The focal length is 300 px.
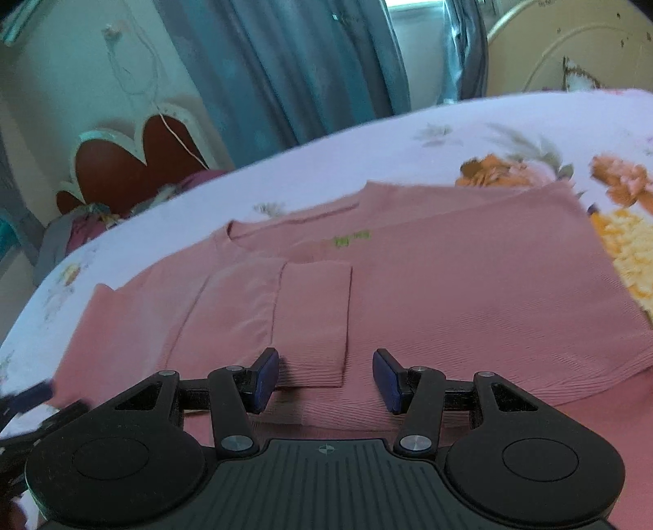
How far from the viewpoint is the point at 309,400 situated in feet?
0.48

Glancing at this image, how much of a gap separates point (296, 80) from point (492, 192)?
110.5 centimetres

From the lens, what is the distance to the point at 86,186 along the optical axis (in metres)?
1.41

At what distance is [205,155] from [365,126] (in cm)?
116.5

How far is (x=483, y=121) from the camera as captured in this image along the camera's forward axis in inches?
12.96

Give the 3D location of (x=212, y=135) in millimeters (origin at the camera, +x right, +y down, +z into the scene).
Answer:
(-540, -694, 1259)

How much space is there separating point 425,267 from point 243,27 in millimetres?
1248

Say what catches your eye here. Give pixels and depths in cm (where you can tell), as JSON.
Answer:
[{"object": "red scalloped headboard", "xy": [131, 162], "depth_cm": 131.6}, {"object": "pink ribbed sweater", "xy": [448, 293], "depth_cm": 18.8}, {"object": "cream round headboard", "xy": [571, 54]}, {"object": "floral bedsheet", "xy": [367, 146], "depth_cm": 37.5}]

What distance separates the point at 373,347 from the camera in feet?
0.56

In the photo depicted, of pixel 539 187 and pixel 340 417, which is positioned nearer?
pixel 340 417

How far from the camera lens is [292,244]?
0.28m

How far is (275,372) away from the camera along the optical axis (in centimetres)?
12.8

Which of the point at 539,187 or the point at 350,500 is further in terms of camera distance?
the point at 539,187

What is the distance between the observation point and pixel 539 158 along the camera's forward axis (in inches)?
9.97

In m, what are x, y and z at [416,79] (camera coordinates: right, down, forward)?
(0.370, -0.830, 1.007)

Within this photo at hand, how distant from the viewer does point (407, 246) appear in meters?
0.23

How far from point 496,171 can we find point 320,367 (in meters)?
0.26
